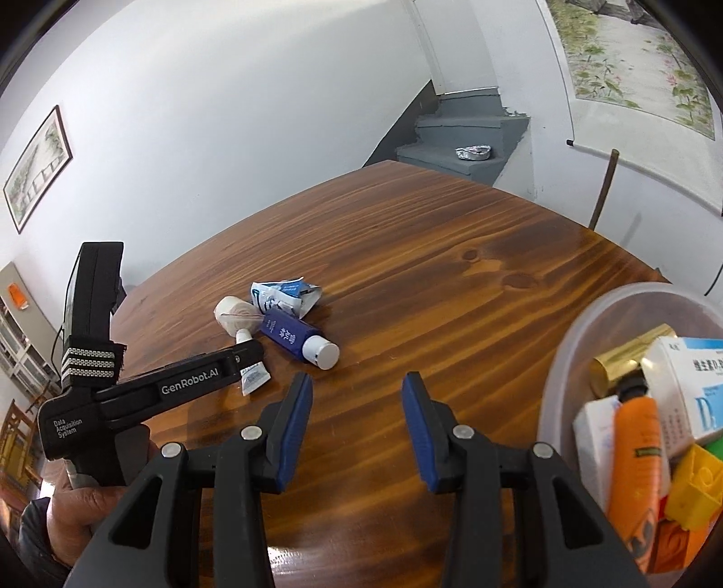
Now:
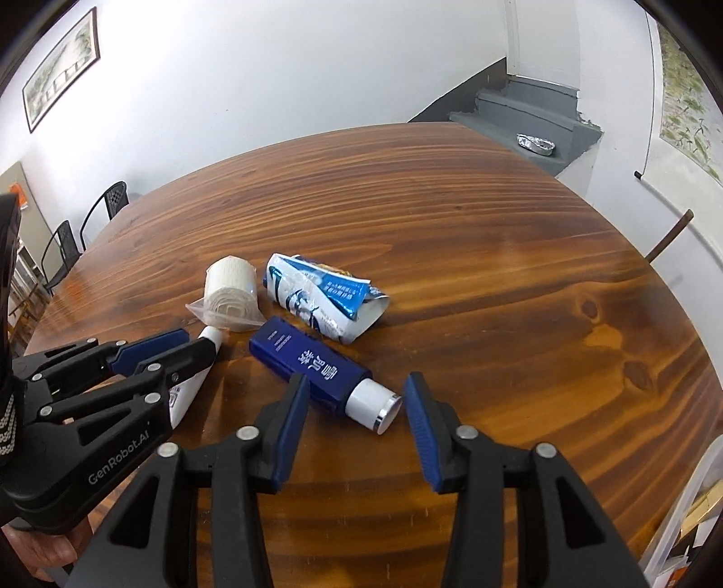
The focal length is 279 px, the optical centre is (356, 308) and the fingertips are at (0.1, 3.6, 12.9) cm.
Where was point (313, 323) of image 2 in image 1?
[280, 311]
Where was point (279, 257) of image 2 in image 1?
[256, 284]
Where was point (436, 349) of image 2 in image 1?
[353, 307]
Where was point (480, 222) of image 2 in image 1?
[390, 231]
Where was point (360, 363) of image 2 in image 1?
[307, 325]
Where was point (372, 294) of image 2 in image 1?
[311, 288]
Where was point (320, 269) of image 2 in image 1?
[280, 283]
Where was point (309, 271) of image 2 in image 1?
[274, 285]
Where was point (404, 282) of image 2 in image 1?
[335, 280]
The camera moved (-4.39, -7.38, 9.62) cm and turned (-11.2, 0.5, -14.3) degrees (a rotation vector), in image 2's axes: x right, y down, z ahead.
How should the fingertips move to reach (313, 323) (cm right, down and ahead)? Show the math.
Match in image 1: (280, 311)
Lens distortion: small
Without the rotation = (280, 311) rotated by (11.2, -0.5, 14.3) degrees = (284, 236)
Parallax in y = 236 - 323 = -87 px
Pixels from centre = 236 - 308 = -72 px
Depth = (focal length * move down - pixels from centre * move ahead) / parallax = (279 * (-7.38) - (-72) * 9.62) / (-87) = (-2059.02 - (-692.64)) / (-87) = -1366.38 / (-87) = 15.7 cm
Right of the camera = (x - centre x) * depth / focal length = (313 - 356) * 15.7 / 279 = -2.4 cm
Down from the camera = (y - centre y) * depth / focal length = (323 - 308) * 15.7 / 279 = 0.8 cm
Offset = (right, down, depth) - fingertips = (-2.4, 0.8, 15.7) - (0.1, 3.6, 12.9) = (-2.5, -2.8, 2.8) cm
Is that point where the fingertips would close? no
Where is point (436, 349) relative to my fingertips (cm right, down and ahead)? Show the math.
Match in image 1: (353, 307)
Lens distortion: small
Without the rotation = (353, 307) rotated by (11.2, -0.5, 14.3) degrees = (358, 251)
Parallax in y = 251 - 349 = -98 px
Pixels from centre = 251 - 308 = -57 px
Depth = (focal length * move down - pixels from centre * move ahead) / parallax = (279 * (-7.38) - (-57) * 9.62) / (-98) = (-2059.02 - (-548.34)) / (-98) = -1510.68 / (-98) = 15.4 cm
Right of the camera: about 4.6 cm
Down from the camera: about 2.3 cm
Offset = (right, down, depth) - fingertips = (4.6, 2.3, 15.4) - (0.1, 3.6, 12.9) = (4.5, -1.3, 2.5) cm
Is that point where the fingertips would close? no
